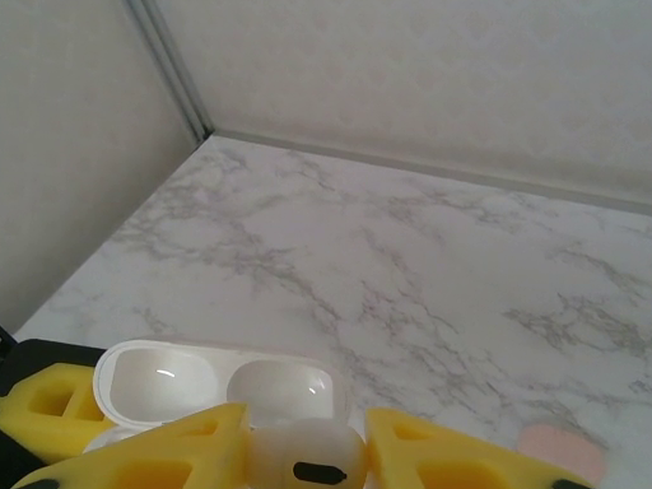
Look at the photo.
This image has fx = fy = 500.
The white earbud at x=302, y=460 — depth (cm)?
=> 8.3
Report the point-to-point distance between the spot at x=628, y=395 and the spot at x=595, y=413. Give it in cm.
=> 3.3
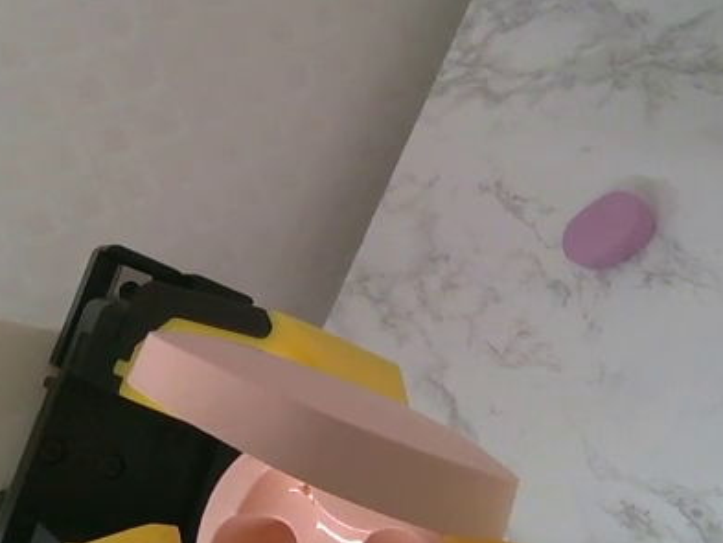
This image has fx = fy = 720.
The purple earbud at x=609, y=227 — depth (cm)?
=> 48.2
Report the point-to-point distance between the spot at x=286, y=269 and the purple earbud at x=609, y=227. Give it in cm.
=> 40.3
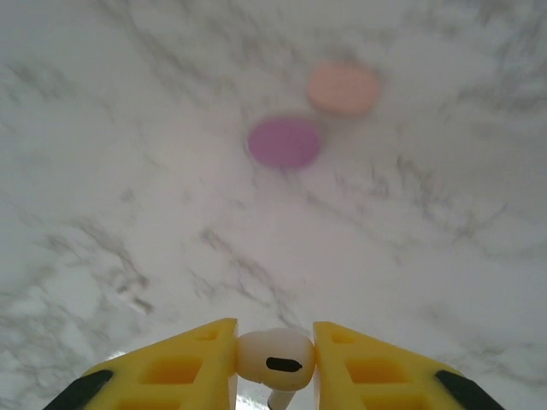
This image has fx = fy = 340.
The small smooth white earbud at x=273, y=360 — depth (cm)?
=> 8.2
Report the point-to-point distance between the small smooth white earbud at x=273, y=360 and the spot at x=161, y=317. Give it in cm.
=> 23.8
